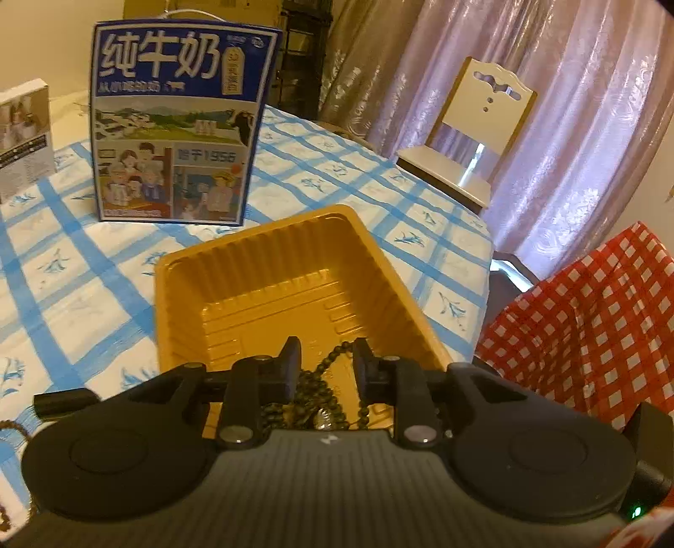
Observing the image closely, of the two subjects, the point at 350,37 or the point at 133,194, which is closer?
the point at 133,194

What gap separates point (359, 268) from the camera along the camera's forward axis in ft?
1.01

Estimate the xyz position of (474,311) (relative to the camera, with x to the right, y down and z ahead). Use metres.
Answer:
(0.229, 0.069, 0.454)

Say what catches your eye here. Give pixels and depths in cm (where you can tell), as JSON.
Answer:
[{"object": "blue milk carton", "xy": [177, 122], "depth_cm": 31.5}, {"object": "black bead necklace", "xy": [314, 386]}, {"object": "yellow ribbed plastic tray", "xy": [269, 261], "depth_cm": 33.0}, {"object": "small white box", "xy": [23, 135]}]

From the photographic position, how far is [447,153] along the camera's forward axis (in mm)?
1455

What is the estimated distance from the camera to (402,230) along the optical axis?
0.57 meters

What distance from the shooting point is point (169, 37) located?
0.787 ft

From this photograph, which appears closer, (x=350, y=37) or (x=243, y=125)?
(x=243, y=125)

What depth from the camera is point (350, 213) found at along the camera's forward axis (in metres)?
0.32

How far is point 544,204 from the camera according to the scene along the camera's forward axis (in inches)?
51.23

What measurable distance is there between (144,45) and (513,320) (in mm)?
993

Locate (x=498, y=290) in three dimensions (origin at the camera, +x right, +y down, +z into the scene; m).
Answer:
(0.871, 0.119, 1.444)

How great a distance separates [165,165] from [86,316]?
0.21m

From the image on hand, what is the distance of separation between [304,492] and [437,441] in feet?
0.10

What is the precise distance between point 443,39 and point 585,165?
3.052 ft

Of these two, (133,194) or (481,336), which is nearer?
(133,194)

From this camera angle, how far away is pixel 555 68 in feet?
3.09

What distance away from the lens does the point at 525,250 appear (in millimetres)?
1477
